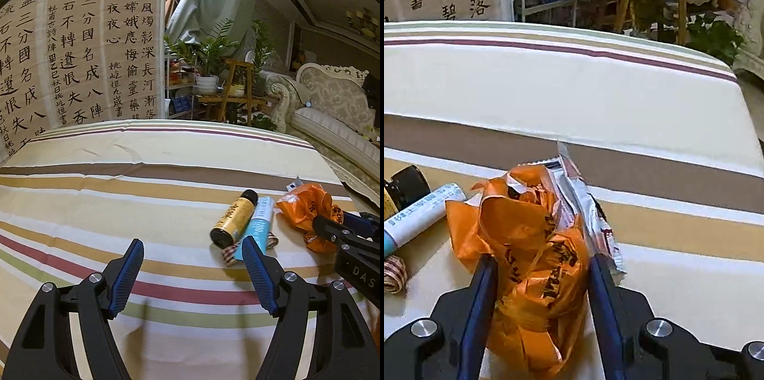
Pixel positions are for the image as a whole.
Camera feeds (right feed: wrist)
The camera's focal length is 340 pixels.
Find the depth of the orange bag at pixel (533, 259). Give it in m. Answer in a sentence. The camera is separated from the orange bag at pixel (533, 259) by 0.11 m.
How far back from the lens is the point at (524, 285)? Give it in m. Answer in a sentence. Along the camera's viewing axis, the point at (524, 285) is 0.10 m out.
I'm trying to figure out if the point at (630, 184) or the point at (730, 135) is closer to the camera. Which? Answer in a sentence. When the point at (630, 184) and the point at (730, 135) are compared by distance to the camera, the closer is the point at (630, 184).
